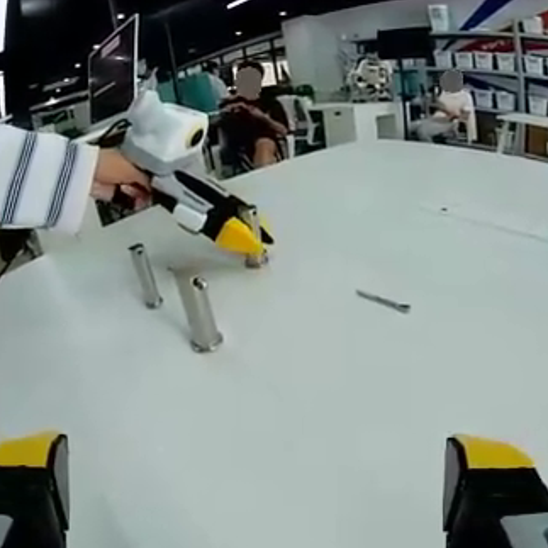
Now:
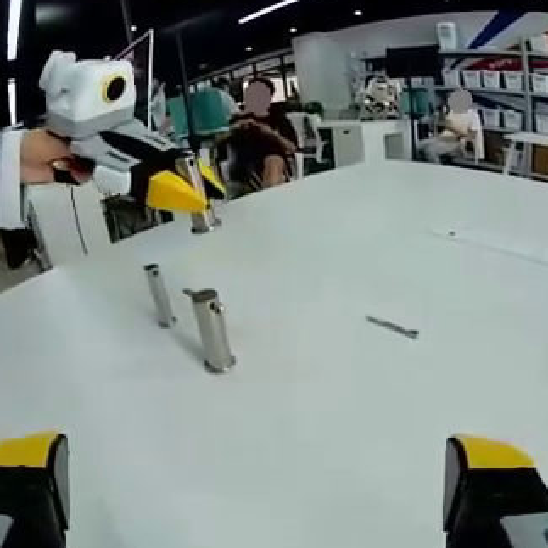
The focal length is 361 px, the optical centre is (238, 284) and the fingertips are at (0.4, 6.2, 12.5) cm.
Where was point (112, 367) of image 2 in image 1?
[102, 351]
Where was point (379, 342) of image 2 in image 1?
[371, 320]
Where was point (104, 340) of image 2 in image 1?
[92, 323]
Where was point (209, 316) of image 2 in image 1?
[193, 293]
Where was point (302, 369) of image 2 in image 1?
[292, 347]
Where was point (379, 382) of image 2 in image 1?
[370, 360]
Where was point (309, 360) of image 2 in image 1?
[299, 338]
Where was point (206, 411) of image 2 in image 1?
[196, 395]
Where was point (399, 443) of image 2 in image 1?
[392, 425]
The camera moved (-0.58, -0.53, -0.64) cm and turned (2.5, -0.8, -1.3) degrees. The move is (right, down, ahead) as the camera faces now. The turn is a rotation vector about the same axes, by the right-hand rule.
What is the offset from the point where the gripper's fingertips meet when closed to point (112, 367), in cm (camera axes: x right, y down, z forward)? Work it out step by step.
In image 1: (102, 351)
Lens distortion: small
With the camera's turn undone = (102, 351) rotated by (-2.5, 0.8, 1.3) degrees = (105, 364)
Disparity in x = 105 - 112 = -7 px, too small to triangulate
Depth ~ 30.2 cm
Right of the camera ~ -11.2 cm
Down from the camera ~ 7.4 cm
From the fingertips = (right, down, depth) - fingertips = (-11.2, 7.4, 30.2) - (0.4, 6.2, 12.5) = (-11.6, 1.2, 17.7) cm
Between the fingers? no
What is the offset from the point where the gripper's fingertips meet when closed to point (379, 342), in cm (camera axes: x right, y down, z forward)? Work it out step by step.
In image 1: (371, 320)
Lens distortion: small
With the camera's turn undone = (371, 320) rotated by (-2.5, 0.8, 1.3) degrees = (376, 339)
Disparity in x = 376 - 379 = -3 px, too small to triangulate
Depth ~ 27.5 cm
Right of the camera ~ 11.5 cm
Down from the camera ~ 4.8 cm
From the fingertips = (right, down, depth) - fingertips = (11.5, 4.8, 27.5) - (0.4, 6.2, 12.5) = (11.1, -1.4, 15.0) cm
Between the fingers? no
